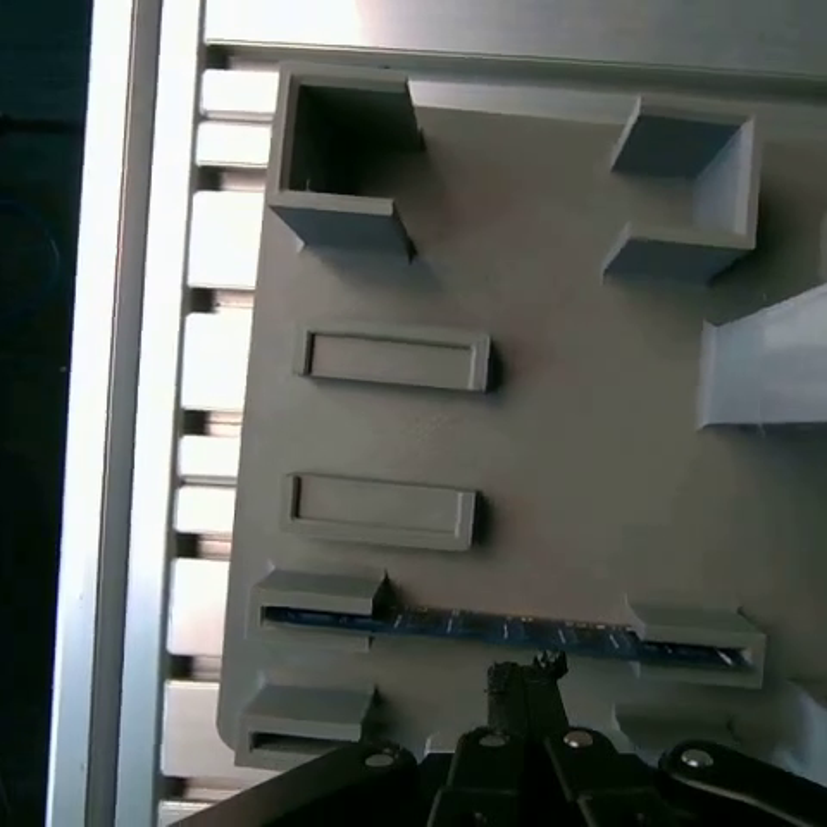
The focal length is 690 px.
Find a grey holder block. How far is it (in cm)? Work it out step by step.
Position in the image: (385, 354)
Edges: (298, 346), (487, 362)
Span in the image = √((487 - 298)² + (362 - 346)²) = 190 px
Physical span ≈ 5.6 cm
Depth = focal length × physical span / span in the image = 690 × 5.6 / 190 = 20.3 cm
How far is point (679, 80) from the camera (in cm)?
22.0
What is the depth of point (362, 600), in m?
0.19
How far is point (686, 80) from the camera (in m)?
0.22
